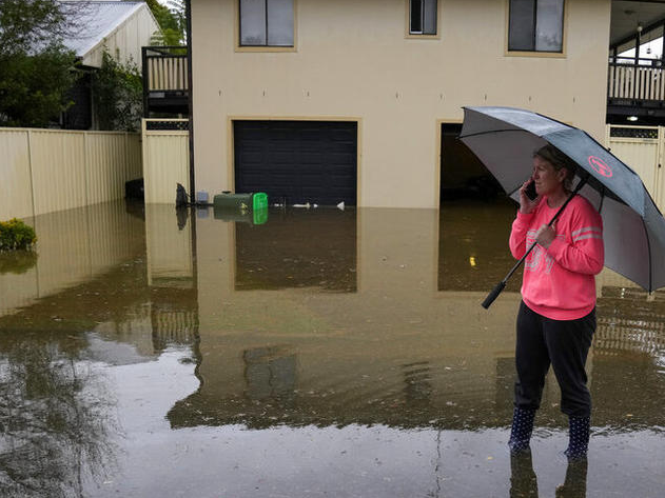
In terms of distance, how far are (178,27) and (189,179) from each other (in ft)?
89.8

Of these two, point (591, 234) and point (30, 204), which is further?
point (30, 204)

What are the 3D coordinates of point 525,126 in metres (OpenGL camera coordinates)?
(0.97, 0.62, -3.89)

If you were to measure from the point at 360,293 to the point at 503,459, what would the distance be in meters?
4.91

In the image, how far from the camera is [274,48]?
19816 mm

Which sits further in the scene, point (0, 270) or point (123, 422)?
point (0, 270)

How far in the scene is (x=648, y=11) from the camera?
20.9m

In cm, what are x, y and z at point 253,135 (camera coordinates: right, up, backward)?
(-200, 292, -2043)

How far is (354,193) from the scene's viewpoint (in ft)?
66.5

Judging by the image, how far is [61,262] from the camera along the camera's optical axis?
11.5m

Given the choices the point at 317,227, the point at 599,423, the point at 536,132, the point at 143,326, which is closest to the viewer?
the point at 536,132

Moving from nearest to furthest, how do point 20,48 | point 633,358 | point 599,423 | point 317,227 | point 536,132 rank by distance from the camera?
point 536,132 < point 599,423 < point 633,358 < point 317,227 < point 20,48

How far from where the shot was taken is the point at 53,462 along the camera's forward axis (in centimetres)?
460

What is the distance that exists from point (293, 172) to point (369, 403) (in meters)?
15.4

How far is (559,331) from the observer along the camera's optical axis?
4116 mm

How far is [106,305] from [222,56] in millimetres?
12607

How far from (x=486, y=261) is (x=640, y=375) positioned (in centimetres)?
574

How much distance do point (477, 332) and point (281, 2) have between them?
14431 millimetres

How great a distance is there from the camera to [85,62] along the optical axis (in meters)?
24.4

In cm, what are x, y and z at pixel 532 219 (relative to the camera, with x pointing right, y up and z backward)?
(113, 17, -435)

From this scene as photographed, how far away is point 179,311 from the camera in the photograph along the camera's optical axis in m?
8.44

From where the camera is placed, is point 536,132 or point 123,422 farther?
point 123,422

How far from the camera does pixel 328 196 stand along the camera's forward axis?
20.4 m
